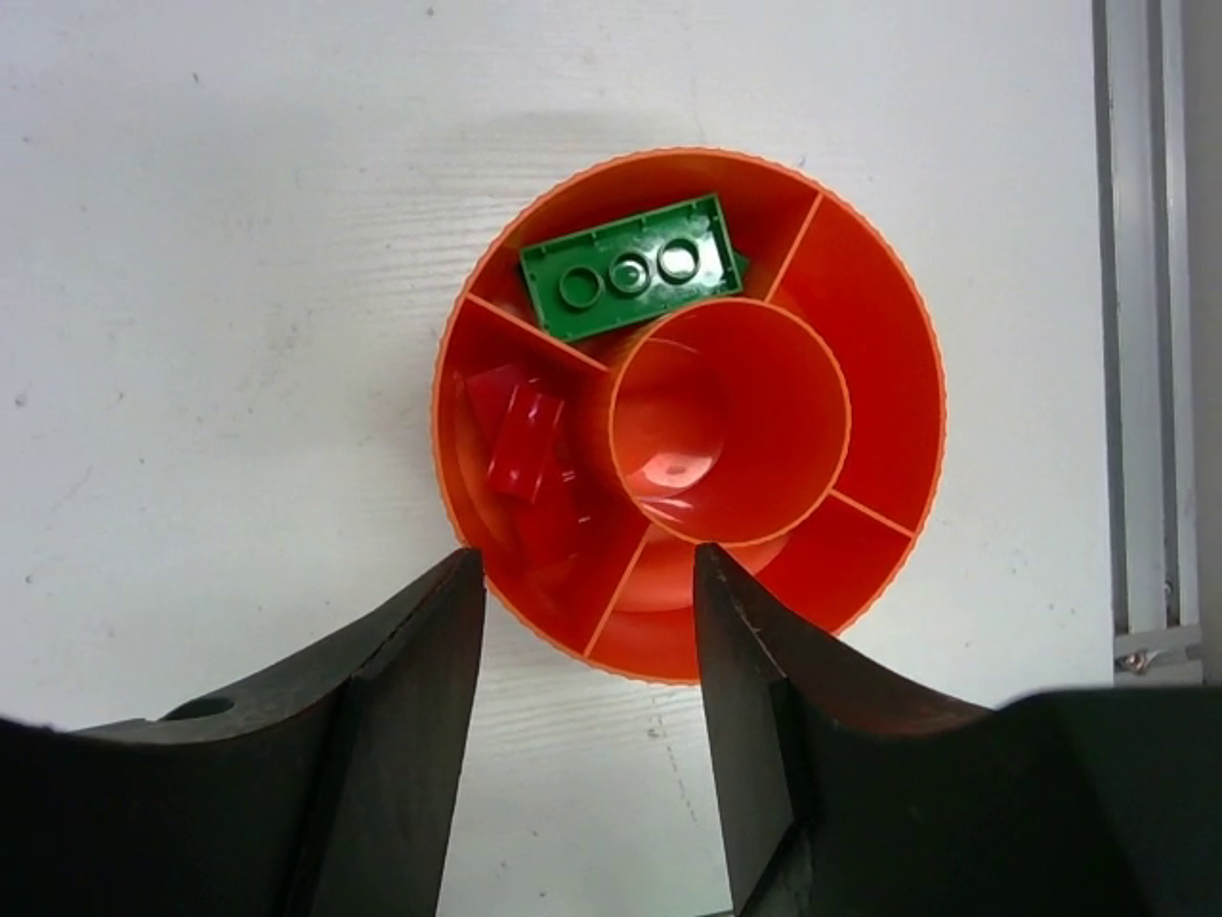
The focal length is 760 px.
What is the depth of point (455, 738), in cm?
12.0
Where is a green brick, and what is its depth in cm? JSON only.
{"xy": [613, 276], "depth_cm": 23.1}
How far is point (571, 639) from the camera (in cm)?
20.8
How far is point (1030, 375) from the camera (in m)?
0.33
